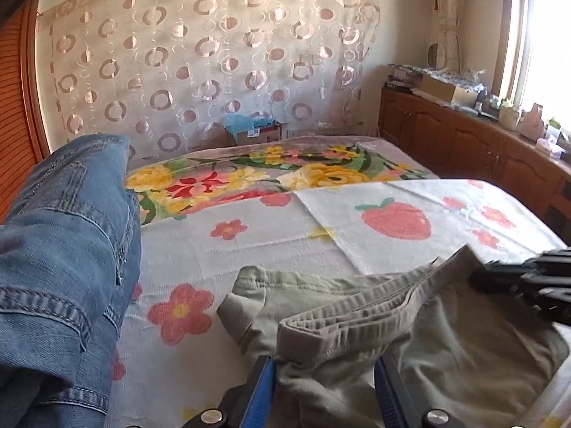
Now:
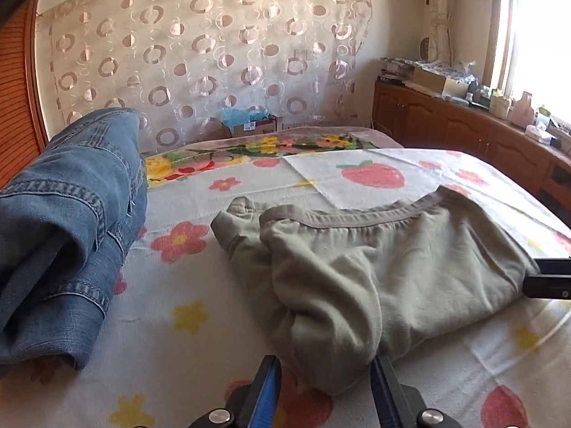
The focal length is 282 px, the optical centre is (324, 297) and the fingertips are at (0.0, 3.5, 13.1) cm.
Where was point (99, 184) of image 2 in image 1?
[72, 282]
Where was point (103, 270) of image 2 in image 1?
[96, 365]
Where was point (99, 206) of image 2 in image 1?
[77, 316]
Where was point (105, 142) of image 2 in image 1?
[80, 202]
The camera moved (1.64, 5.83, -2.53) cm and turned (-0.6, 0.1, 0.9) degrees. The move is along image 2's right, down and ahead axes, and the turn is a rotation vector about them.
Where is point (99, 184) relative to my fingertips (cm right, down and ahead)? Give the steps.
In image 1: (72, 282)
Lens distortion: too large to triangulate
Depth ≈ 11.2 cm
Right of the camera ≈ -12.8 cm
Down from the camera ≈ -6.5 cm
From the fingertips = (right, down, depth) − fingertips = (-12.8, -6.5, 11.2) − (0.0, 3.5, 13.1) = (-12.8, -10.0, -1.9) cm
Between the fingers? no
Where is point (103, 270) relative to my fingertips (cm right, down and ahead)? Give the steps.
In image 1: (96, 365)
Lens distortion: too large to triangulate
Depth ≈ 14.7 cm
Right of the camera ≈ -15.0 cm
Down from the camera ≈ -1.8 cm
From the fingertips = (right, down, depth) − fingertips = (-15.0, -1.8, 14.7) − (0.0, 3.5, 13.1) = (-15.0, -5.3, 1.6) cm
Between the fingers? no
